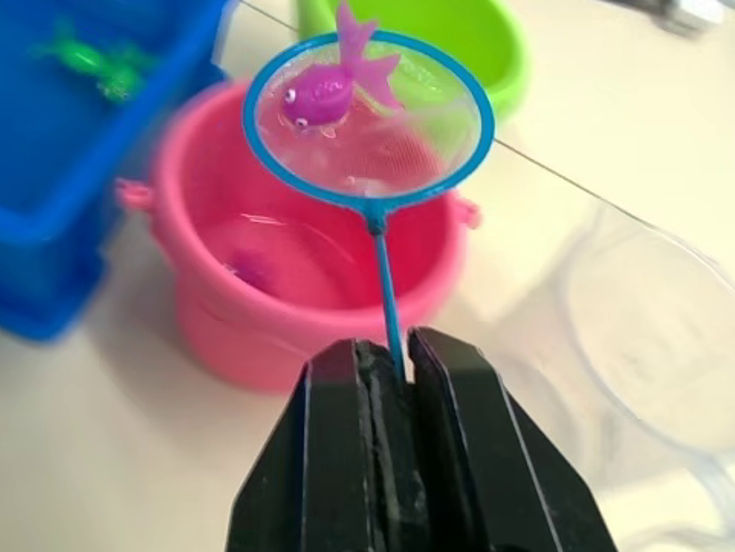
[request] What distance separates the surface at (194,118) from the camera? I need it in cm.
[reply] 21.2cm
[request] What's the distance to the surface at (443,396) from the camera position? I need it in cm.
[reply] 6.9cm
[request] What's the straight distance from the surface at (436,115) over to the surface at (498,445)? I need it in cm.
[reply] 14.4cm
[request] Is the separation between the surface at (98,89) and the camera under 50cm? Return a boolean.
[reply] true
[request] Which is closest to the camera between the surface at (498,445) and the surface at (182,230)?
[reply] the surface at (498,445)
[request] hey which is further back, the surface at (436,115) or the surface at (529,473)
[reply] the surface at (436,115)
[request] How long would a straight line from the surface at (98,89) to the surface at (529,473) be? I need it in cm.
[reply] 30.9cm
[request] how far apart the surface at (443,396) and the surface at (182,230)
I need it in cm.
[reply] 14.4cm
